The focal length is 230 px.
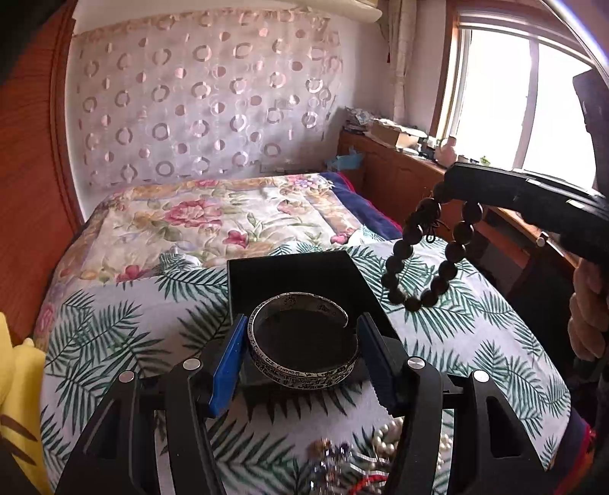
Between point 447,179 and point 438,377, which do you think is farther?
point 447,179

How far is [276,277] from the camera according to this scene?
0.788ft

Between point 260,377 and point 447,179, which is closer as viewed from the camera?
point 447,179

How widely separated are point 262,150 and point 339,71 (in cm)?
102.7

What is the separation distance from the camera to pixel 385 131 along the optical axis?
5.004 feet

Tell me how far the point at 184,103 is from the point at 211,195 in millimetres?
1006

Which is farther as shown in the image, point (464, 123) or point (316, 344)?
point (464, 123)

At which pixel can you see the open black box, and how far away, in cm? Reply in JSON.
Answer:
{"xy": [297, 270], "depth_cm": 24.4}

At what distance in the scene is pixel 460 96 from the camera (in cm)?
125.1

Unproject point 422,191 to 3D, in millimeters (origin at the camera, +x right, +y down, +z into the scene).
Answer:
(776, -442, 1349)

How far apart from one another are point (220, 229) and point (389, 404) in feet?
2.876

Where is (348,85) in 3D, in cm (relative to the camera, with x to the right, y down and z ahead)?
(41.3, -160.4, 169.8)

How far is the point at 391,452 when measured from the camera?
0.445 ft

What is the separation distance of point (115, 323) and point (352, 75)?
237.5 cm

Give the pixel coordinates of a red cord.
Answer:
(365, 484)

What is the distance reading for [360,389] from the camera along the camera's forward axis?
7.43 inches

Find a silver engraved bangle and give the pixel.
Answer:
(305,375)

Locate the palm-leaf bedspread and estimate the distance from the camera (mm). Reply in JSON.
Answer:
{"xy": [114, 335], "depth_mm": 185}

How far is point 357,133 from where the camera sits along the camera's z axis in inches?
72.80

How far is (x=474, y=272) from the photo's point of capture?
1.140ft

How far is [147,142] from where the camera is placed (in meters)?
1.374
